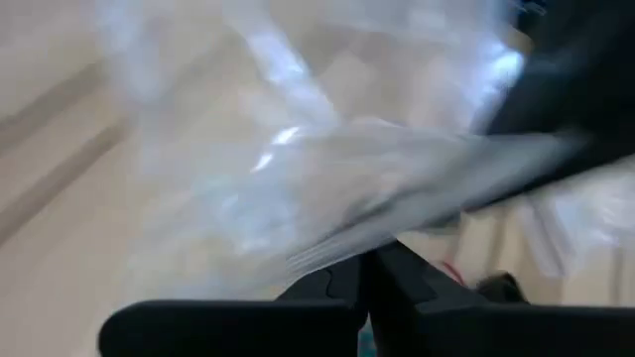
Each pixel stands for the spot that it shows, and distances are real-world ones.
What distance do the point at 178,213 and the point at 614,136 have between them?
20.1cm

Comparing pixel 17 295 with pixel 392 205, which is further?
pixel 17 295

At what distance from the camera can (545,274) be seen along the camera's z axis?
261mm

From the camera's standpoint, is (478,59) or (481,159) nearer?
(481,159)

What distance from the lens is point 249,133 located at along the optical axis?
0.778 ft

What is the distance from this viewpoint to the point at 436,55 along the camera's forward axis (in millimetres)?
349

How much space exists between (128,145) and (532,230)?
0.323 m

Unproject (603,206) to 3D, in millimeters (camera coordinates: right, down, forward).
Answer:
(283, 25, 317)

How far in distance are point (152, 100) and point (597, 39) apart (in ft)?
0.784

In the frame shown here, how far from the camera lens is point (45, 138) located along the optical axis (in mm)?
193

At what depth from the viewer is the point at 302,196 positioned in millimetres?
228

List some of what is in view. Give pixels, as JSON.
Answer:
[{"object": "clear plastic bag", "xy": [327, 188]}]

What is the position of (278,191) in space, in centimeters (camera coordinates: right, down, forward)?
(-2.9, 0.7, 22.4)

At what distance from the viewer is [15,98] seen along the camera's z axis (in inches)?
7.81

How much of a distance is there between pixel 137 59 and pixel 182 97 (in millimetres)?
45

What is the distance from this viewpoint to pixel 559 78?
2.87 inches

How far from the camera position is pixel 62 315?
160 millimetres

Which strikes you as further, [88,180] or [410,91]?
[410,91]
